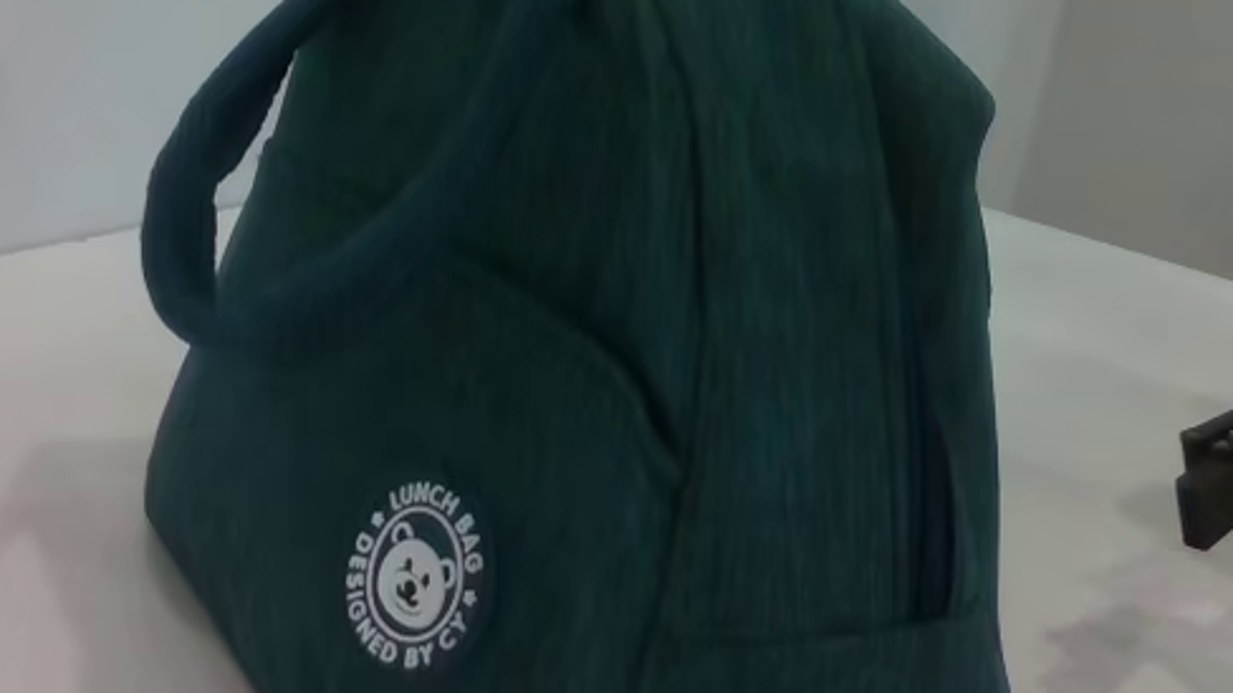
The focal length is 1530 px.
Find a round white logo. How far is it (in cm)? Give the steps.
Position in the image: (418, 567)
Opposite edges: (418, 481), (418, 668)
Apparent size = 668 − 481 = 187 px
True size ≈ 3.5 cm
Distance = focal length × true size ÷ apparent size = 1530 × 3.5 ÷ 187 = 28.6 cm
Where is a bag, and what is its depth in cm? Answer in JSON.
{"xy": [582, 416], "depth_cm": 28.0}
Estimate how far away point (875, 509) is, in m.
0.270
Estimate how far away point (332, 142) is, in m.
0.350
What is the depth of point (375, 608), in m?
0.312
